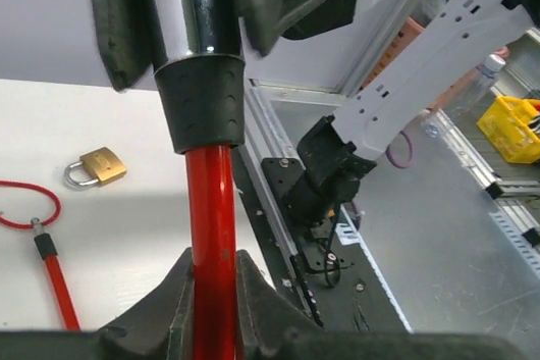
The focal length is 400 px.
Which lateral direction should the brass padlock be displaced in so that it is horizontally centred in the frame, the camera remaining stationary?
right
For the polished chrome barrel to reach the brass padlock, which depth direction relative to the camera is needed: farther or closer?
farther
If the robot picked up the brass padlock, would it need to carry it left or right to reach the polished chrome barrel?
right
